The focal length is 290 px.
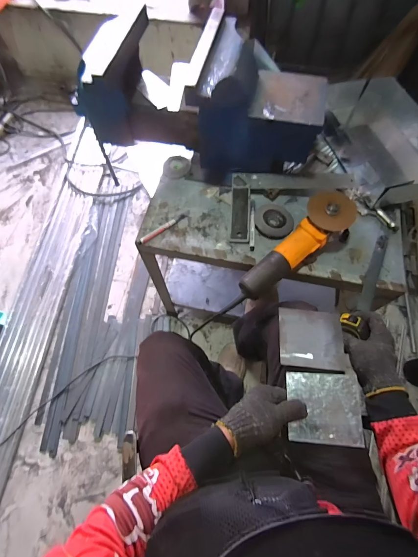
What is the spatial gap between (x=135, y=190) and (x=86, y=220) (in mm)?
284

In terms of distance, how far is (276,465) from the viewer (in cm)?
45.1

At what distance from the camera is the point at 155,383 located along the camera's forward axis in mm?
559

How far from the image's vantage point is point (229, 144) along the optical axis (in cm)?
66.7

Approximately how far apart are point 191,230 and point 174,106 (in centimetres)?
26.7

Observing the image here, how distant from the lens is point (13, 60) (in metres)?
1.63

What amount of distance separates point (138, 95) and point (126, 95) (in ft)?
0.10

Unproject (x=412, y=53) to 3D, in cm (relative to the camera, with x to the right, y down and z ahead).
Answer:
(85.7, -95.0, 121.0)

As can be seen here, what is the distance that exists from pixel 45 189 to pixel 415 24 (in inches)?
68.05

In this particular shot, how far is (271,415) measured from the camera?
1.401 feet

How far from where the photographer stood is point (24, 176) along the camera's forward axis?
1444 millimetres

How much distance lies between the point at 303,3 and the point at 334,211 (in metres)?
1.27

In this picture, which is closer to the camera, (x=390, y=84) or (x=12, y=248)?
(x=390, y=84)

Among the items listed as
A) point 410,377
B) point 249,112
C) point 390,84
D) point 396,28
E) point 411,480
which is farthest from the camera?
point 396,28

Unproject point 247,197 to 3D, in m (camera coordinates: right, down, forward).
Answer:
(0.094, -0.197, 0.699)

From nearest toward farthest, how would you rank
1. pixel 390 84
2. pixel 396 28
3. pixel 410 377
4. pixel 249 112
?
pixel 249 112
pixel 390 84
pixel 410 377
pixel 396 28

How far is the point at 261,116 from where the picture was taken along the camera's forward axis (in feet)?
1.88

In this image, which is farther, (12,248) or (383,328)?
(12,248)

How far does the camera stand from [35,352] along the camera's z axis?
1087mm

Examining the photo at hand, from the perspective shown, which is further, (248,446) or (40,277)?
(40,277)

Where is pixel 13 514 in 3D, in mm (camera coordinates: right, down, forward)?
(-607, 733, 893)

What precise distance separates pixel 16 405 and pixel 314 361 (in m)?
1.05

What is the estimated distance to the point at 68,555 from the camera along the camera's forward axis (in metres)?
0.30
